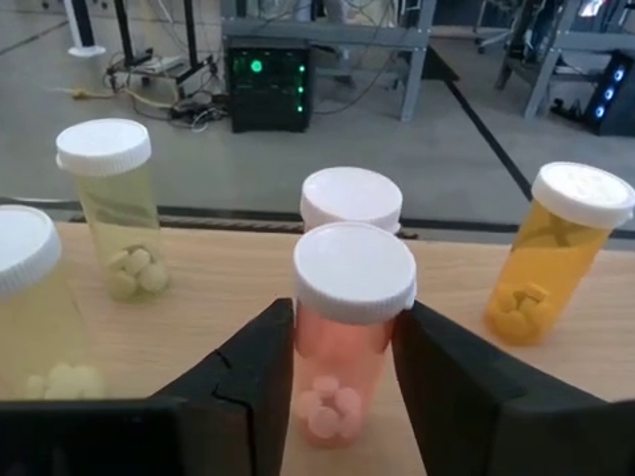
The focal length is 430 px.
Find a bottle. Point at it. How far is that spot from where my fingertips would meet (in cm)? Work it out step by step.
Where the fingertips would meet: pixel (341, 317), depth ~ 11.0 cm
Bottle: pixel (584, 198), depth ~ 12.0 cm
Forward = object depth - fingertip depth = 12.0 - 11.0 = 1.0 cm
Right of the fingertips ~ 7.0 cm
Down from the fingertips ~ -3.1 cm
Straight-line distance = sqrt(forward**2 + right**2 + down**2) = sqrt(1.0**2 + 7.0**2 + (-3.1)**2) = 7.7 cm
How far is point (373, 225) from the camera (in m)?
0.103
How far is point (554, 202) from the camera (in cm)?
12.3
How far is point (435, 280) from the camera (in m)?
0.178
